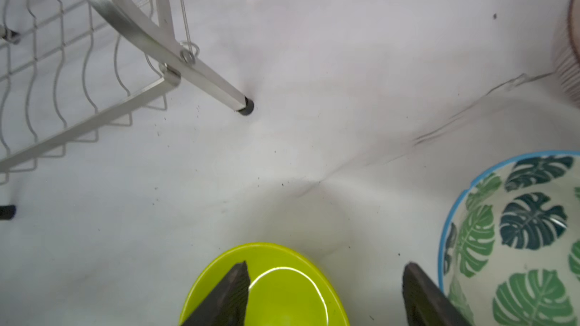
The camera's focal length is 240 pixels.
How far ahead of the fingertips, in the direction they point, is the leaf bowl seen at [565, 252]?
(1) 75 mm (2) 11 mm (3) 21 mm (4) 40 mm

4

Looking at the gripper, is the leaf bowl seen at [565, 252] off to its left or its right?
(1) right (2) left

1

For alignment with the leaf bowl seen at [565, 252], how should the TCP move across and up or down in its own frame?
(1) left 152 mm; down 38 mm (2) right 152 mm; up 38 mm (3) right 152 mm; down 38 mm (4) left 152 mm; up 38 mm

3

